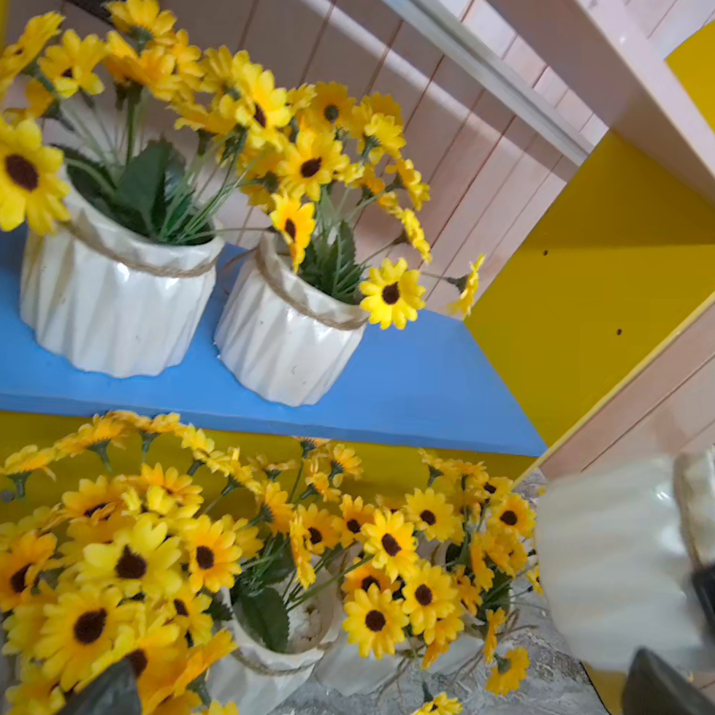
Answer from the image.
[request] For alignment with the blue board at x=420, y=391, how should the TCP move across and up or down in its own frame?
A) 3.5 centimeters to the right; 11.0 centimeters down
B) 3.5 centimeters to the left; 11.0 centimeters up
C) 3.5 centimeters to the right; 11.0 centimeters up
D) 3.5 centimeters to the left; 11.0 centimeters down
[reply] A
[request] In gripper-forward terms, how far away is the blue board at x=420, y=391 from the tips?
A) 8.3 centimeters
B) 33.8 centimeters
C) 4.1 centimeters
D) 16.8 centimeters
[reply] B
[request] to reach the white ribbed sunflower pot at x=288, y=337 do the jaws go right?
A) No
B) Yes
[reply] A
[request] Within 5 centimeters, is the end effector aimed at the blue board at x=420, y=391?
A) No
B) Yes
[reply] A
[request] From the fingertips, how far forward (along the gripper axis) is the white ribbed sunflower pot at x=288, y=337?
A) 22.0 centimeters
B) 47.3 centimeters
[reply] A
